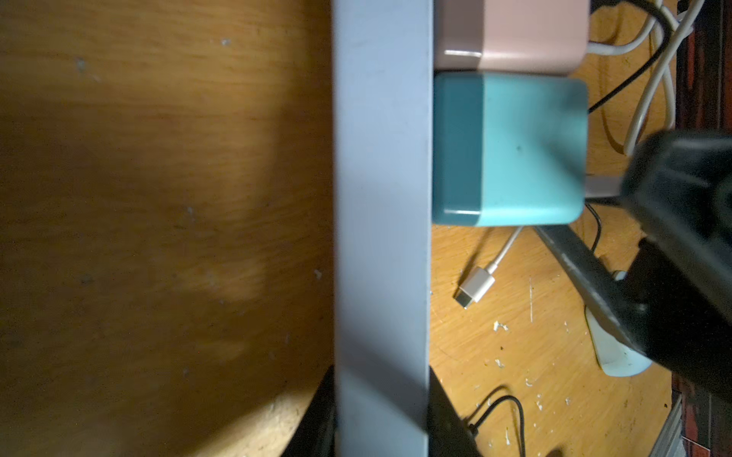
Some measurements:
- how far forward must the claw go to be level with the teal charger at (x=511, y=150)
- 7 millimetres
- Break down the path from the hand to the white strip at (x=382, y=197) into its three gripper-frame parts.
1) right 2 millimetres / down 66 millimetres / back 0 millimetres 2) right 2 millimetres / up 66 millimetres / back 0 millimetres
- 2
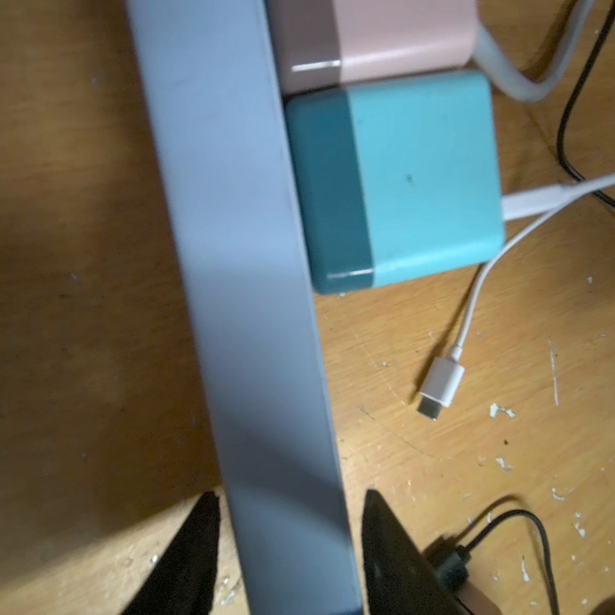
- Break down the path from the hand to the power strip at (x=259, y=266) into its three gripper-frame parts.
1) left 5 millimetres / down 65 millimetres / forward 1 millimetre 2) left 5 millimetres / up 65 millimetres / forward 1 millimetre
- 2
